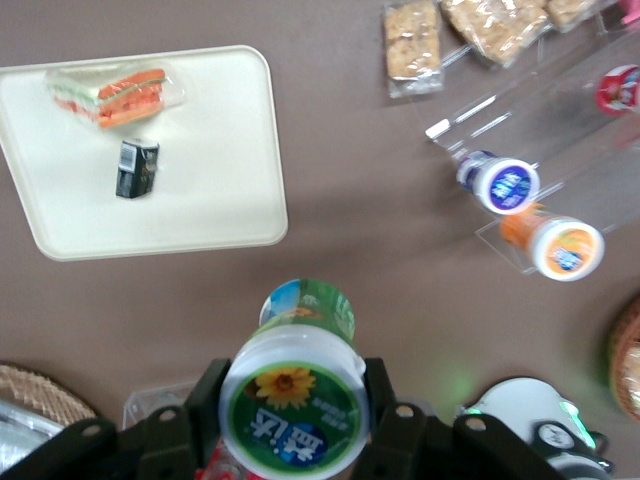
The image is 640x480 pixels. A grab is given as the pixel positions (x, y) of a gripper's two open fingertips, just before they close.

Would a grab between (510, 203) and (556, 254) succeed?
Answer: No

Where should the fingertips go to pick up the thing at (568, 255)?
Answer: [[503, 251], [581, 203]]

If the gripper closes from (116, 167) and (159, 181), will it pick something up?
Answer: Yes

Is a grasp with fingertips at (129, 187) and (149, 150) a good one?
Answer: No

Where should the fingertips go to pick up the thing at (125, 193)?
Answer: [[117, 160], [160, 178]]

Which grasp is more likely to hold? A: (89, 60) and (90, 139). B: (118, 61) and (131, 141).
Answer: A

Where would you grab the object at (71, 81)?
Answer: [[81, 59], [98, 140]]

